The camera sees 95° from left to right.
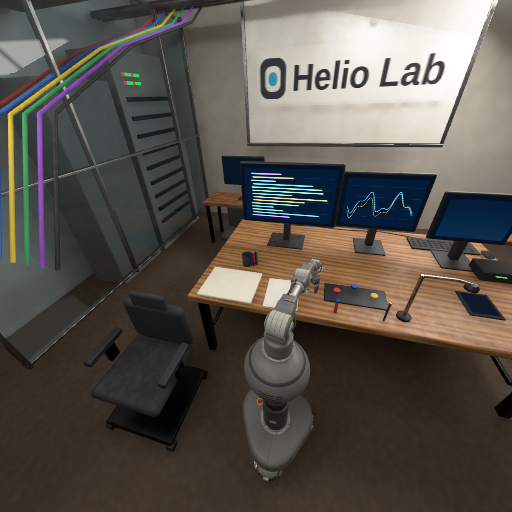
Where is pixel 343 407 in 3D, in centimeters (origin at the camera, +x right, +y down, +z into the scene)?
(68.7, 119.0, 182.2)

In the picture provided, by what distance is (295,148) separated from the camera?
155.66 inches

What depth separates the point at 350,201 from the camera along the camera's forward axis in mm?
2063

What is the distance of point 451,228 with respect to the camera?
187.6 cm

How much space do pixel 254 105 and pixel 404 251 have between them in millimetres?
2814

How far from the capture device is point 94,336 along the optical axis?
246.6 centimetres

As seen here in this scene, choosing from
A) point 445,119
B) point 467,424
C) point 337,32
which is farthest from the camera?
point 445,119

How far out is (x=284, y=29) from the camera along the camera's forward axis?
9.269 feet

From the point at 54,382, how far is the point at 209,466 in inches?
62.87

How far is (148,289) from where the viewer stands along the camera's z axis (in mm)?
3056

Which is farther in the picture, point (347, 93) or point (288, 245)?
point (347, 93)

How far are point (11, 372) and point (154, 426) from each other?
5.324 feet

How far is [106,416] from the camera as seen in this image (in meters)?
1.829

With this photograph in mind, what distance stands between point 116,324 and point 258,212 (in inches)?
78.92

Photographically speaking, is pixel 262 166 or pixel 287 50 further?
pixel 287 50

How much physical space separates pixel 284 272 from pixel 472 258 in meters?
1.695

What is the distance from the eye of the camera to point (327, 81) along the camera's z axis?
297.8 centimetres

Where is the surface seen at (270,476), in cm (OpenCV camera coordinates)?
(8.8, 133.9, 140.8)

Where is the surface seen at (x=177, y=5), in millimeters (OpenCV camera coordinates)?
(-876, -2794, 2587)

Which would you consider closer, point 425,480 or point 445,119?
point 425,480

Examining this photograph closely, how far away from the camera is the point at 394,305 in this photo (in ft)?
5.408

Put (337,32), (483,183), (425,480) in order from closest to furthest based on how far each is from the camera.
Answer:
(425,480) < (337,32) < (483,183)

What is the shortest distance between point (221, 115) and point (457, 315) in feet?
13.714
